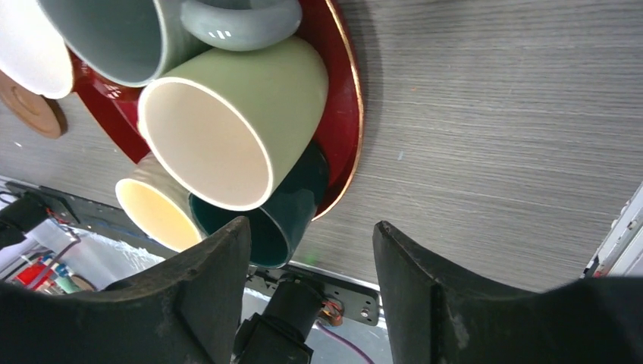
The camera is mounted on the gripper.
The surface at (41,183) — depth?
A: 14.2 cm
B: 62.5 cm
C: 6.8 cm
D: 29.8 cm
B: 62.5 cm
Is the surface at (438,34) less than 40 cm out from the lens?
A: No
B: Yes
B: Yes
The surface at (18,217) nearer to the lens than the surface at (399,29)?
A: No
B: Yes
A: No
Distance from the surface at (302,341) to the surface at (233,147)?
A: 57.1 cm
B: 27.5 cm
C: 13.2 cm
B: 27.5 cm
